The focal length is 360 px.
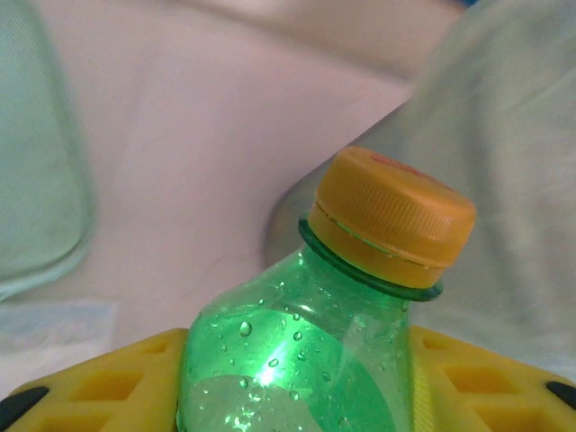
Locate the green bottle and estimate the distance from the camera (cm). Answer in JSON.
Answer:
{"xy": [297, 351], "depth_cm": 7.1}

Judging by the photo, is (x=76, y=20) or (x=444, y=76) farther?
(x=76, y=20)

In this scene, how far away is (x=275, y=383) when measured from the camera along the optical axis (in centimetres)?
6.9

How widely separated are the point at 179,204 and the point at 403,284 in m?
0.326

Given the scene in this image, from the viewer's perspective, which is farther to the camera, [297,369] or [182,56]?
[182,56]

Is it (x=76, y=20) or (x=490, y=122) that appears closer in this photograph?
(x=490, y=122)

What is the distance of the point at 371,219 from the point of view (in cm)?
7.1

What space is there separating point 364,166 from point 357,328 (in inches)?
1.34

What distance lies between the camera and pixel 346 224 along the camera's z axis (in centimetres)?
7.4

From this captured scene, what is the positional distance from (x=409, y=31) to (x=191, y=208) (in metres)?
0.437

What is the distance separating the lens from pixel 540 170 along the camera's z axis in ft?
0.475

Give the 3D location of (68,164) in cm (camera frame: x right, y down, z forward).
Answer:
(-15.3, -3.6, 24.4)

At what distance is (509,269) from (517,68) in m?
0.089

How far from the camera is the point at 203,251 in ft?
1.214

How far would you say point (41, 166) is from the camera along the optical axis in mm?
237

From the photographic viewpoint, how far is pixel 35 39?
25.2 centimetres

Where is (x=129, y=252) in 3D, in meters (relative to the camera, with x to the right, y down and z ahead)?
(-0.151, 0.035, 0.334)

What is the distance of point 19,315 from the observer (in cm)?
28.0
